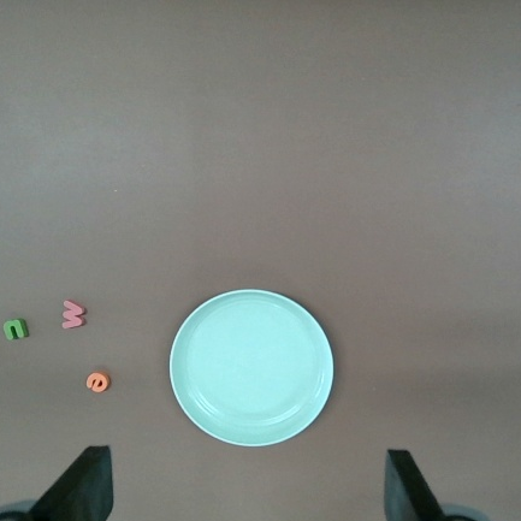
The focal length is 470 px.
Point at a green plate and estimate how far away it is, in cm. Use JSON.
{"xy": [253, 367], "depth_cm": 58.3}
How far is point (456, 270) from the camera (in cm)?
56.1
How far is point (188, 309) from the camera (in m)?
0.577
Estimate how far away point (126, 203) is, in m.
0.557
